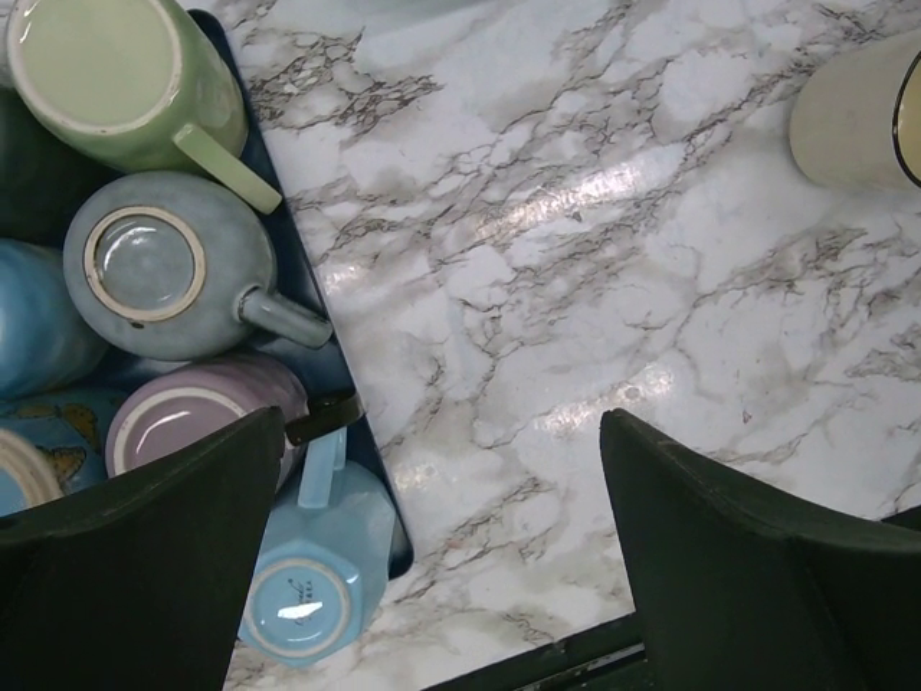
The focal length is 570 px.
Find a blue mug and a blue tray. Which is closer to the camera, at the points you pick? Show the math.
Blue mug: at (318, 586), depth ~ 25.5 cm
Blue tray: at (321, 370), depth ~ 35.4 cm
Compare the depths: 25.5 < 35.4
Answer: blue mug
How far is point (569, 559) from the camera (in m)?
0.387
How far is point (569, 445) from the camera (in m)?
0.379
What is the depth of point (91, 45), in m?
0.244
